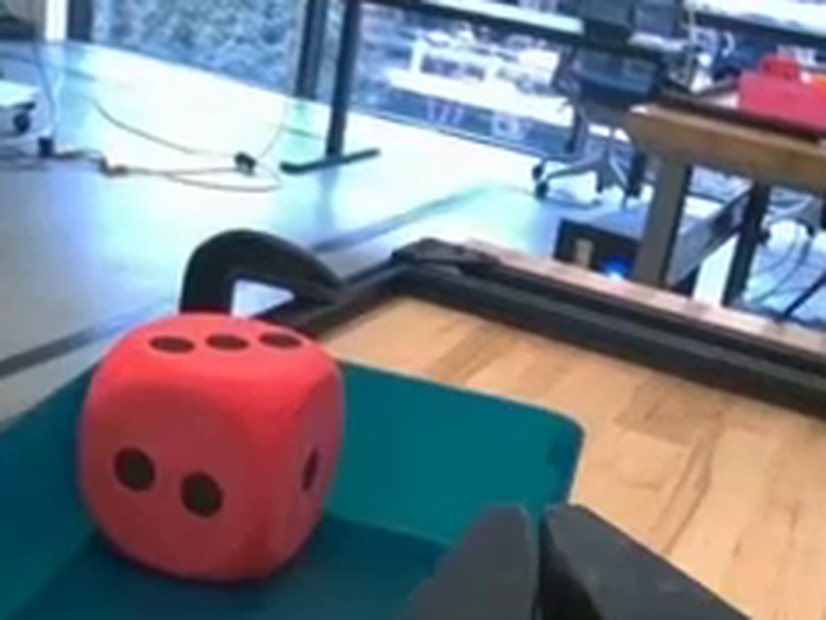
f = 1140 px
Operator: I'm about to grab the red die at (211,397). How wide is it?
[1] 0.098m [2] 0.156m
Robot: [1]
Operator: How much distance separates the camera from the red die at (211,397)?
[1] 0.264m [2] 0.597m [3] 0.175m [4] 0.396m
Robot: [4]
